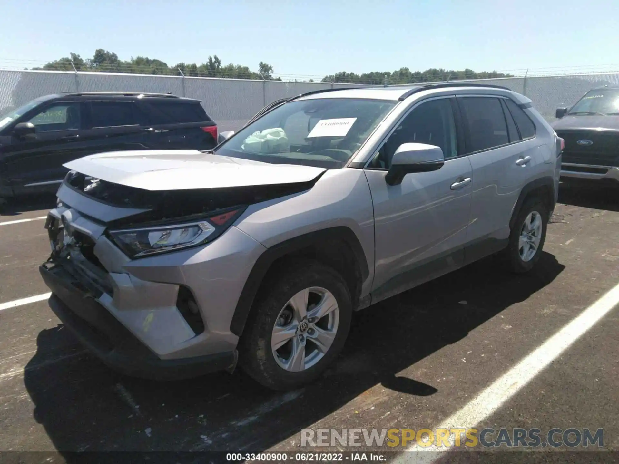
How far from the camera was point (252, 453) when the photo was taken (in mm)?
2445

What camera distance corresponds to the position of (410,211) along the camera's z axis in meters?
3.33

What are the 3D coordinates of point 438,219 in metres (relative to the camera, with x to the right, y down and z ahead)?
(0.95, -0.09, 3.59)

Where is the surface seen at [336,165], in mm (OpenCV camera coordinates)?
(173, -432, 3168)

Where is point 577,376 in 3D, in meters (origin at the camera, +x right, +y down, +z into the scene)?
(1.73, 0.93, 3.14)

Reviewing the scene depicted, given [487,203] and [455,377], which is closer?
[455,377]

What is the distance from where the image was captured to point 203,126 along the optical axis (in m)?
9.16

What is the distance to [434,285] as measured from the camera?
4.69 meters

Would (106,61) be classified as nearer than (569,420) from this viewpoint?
No

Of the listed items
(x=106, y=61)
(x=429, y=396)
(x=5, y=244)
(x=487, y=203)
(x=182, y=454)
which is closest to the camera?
(x=182, y=454)

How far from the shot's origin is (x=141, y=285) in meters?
2.37

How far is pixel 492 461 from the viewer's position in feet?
7.96

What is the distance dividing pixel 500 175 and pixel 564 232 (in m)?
2.99

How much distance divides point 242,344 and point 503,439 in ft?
4.86

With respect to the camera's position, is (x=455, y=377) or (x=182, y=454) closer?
(x=182, y=454)

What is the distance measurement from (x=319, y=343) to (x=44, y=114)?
700cm

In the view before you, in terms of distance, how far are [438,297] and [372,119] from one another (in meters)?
1.84

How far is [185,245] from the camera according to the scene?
2.40 metres

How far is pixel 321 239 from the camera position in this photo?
9.32 ft

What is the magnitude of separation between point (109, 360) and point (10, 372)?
112 cm

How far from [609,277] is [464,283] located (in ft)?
4.92

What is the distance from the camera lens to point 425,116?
12.1 feet

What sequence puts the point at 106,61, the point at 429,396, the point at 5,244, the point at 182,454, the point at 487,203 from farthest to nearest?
the point at 106,61
the point at 5,244
the point at 487,203
the point at 429,396
the point at 182,454
